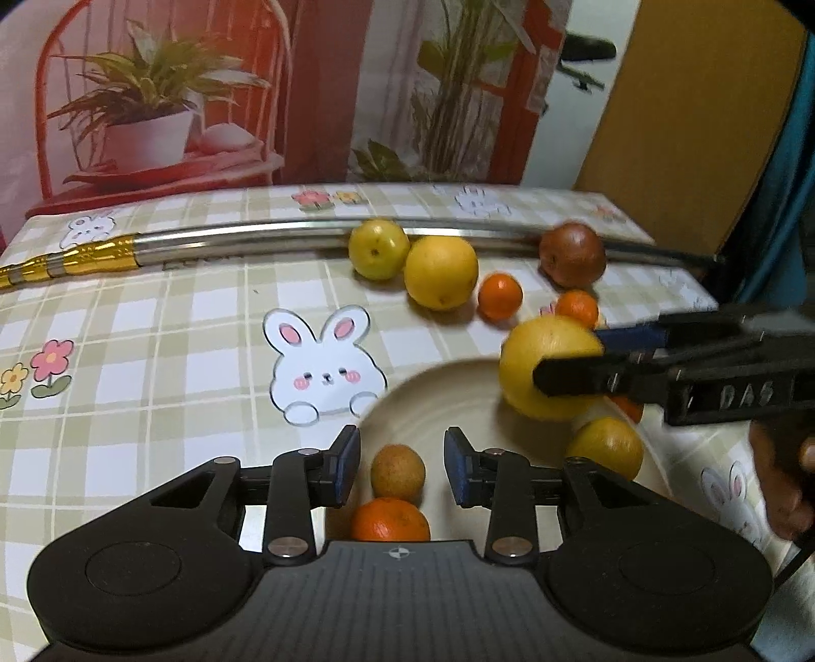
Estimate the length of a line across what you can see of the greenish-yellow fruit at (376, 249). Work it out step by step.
Physical size ≈ 4.8 cm
Edge pixels: (367, 279), (387, 219)
Size in pixels = √((387 - 367)² + (279 - 219)²) = 63 px
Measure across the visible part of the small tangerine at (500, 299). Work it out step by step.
Physical size ≈ 3.5 cm
Edge pixels: (477, 294), (521, 304)
Size in pixels = √((521 - 477)² + (304 - 294)²) = 45 px
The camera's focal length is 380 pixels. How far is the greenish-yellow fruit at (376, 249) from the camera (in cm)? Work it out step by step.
Depth = focal length × physical size / size in pixels = 380 × 4.8 / 63 = 29.0 cm
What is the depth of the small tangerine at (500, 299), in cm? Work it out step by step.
Depth = focal length × physical size / size in pixels = 380 × 3.5 / 45 = 29.6 cm
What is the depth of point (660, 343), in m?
0.17
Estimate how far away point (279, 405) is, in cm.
20.9
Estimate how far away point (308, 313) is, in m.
0.26
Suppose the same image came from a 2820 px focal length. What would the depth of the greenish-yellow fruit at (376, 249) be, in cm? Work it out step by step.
Depth = focal length × physical size / size in pixels = 2820 × 4.8 / 63 = 214.9 cm
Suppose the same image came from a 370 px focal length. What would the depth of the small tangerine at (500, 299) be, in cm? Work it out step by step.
Depth = focal length × physical size / size in pixels = 370 × 3.5 / 45 = 28.8 cm
